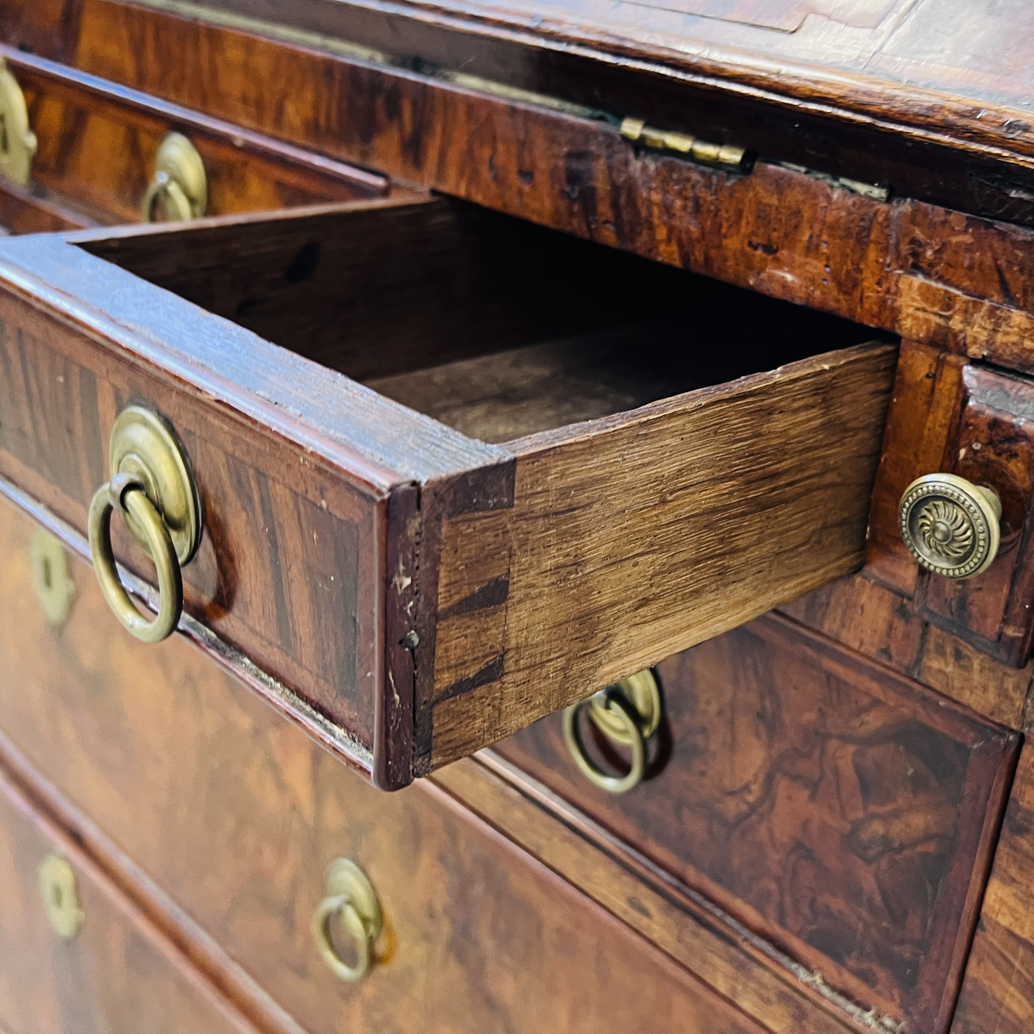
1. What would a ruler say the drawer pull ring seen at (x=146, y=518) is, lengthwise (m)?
around 0.065 m
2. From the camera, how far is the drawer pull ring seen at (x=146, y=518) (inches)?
The camera is 21.3 in from the drawer pull ring seen at (x=146, y=518).
